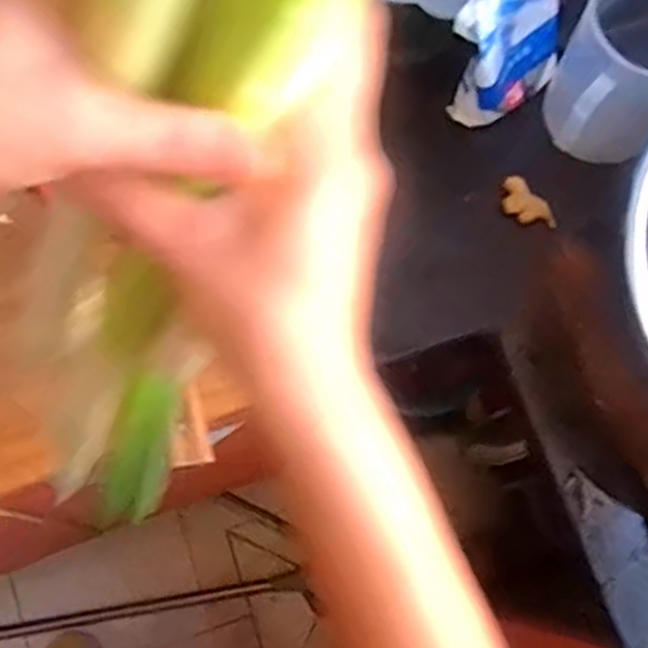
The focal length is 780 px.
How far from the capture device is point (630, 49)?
0.696 meters

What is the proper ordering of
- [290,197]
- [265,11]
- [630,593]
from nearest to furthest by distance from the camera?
[265,11] < [290,197] < [630,593]

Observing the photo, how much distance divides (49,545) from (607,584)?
1019 millimetres

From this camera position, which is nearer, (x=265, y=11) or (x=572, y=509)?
(x=265, y=11)

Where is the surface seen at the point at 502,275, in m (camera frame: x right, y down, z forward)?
(0.152, -0.041, 0.671)

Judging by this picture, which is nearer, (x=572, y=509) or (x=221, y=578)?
(x=572, y=509)

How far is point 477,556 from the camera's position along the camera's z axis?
3.979ft

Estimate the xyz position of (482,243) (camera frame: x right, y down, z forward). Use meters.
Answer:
(0.137, -0.070, 0.682)

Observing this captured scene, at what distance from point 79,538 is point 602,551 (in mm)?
979

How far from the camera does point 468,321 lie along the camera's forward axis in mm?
656

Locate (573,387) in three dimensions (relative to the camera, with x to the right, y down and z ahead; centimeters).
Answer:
(20.7, 5.3, 65.1)

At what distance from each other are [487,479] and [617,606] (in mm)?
639

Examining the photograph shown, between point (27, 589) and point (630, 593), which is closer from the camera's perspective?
point (630, 593)

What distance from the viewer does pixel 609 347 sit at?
64.4 cm

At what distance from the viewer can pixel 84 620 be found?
1319 millimetres

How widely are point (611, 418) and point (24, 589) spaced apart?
1.072 m

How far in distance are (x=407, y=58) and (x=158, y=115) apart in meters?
0.552

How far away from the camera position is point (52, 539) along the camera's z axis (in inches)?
52.23

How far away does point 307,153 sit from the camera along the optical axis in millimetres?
238

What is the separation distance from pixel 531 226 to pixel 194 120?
512 millimetres

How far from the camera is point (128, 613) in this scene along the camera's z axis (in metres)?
1.320

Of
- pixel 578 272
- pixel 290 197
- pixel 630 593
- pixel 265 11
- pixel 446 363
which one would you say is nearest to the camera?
pixel 265 11

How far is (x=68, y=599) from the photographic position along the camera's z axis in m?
1.320
